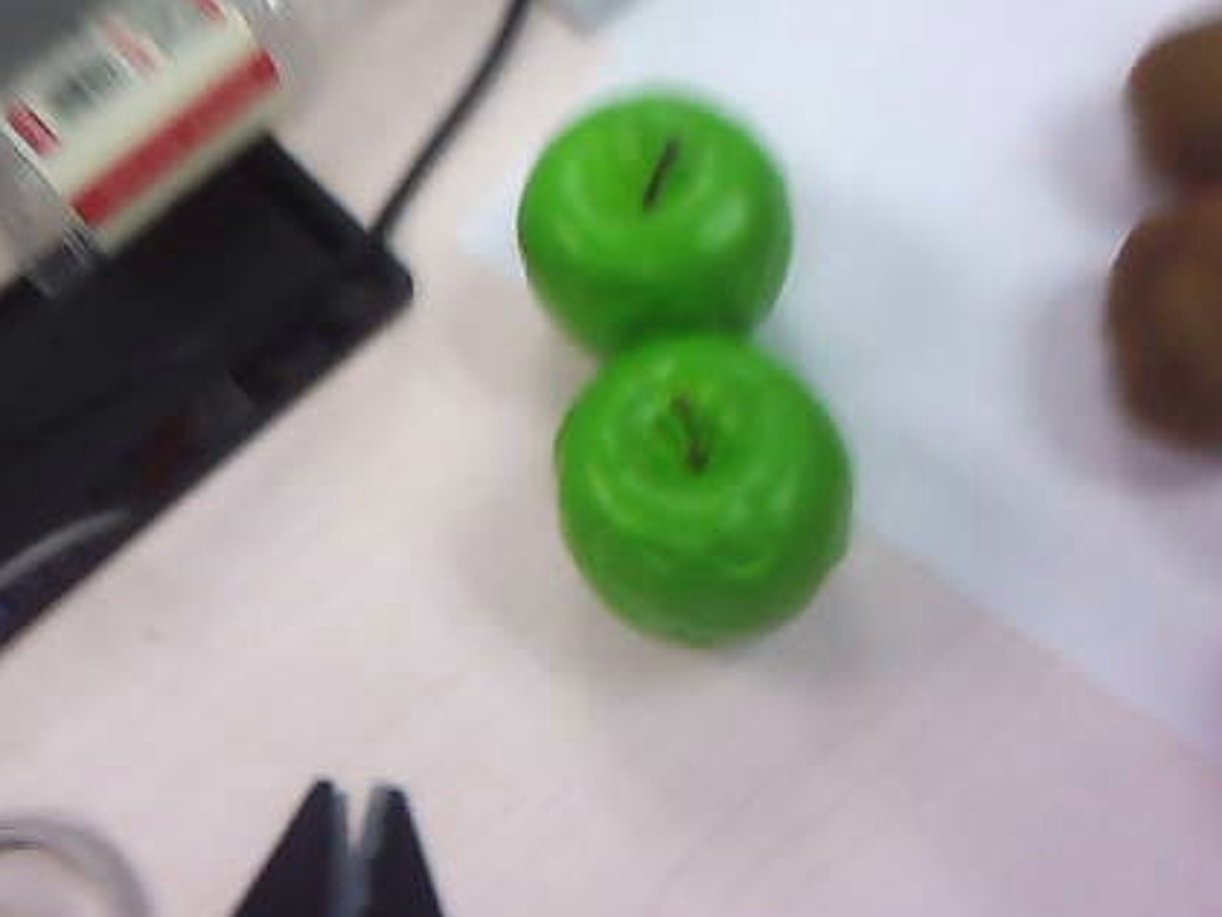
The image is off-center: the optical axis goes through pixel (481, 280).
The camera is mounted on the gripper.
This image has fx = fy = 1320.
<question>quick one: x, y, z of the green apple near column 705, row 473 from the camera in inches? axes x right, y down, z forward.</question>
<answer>(2.2, 1.9, 12.9)</answer>
